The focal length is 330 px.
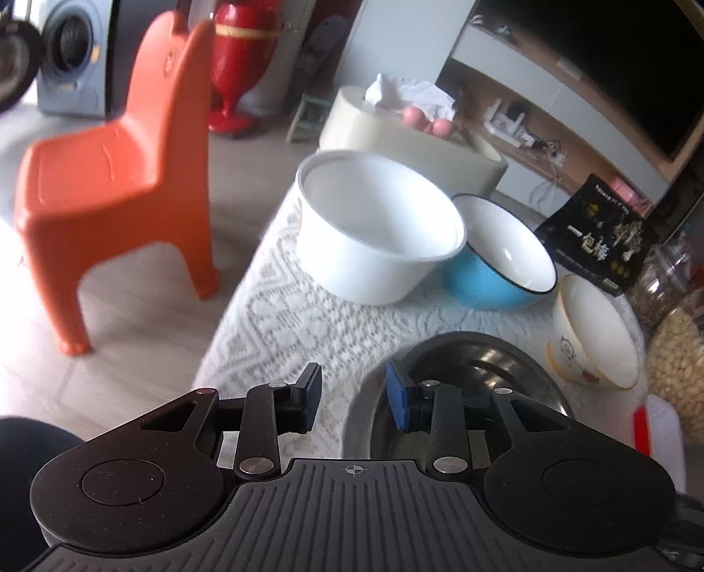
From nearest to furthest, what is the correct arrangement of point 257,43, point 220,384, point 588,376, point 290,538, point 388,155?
point 290,538
point 220,384
point 588,376
point 388,155
point 257,43

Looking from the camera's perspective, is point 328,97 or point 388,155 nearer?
point 388,155

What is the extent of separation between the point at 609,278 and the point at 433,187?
434mm

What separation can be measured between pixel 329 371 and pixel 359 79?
1500mm

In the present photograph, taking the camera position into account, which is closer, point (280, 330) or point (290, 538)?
point (290, 538)

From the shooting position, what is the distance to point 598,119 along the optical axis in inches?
47.17

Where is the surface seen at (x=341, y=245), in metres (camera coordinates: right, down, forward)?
(-0.009, -0.031, 0.234)

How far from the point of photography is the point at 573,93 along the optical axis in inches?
45.10

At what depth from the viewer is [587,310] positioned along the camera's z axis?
35.2 cm

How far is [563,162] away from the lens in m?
1.714

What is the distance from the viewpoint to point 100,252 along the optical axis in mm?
430

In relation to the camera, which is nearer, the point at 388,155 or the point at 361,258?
the point at 361,258

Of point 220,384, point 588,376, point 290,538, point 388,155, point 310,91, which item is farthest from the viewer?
point 310,91

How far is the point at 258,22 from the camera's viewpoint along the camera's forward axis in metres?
0.809

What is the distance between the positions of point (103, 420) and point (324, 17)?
1.807 meters

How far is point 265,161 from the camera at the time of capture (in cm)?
108.9

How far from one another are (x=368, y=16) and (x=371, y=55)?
202mm

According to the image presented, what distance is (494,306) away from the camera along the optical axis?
0.318 m

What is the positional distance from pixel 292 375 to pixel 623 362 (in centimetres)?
38.5

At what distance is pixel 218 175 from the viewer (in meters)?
0.970

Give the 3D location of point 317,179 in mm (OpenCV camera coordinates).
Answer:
(-33, -101, 290)

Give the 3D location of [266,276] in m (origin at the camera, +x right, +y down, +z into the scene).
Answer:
(-0.082, -0.012, 0.304)

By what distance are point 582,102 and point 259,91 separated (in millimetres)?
1576
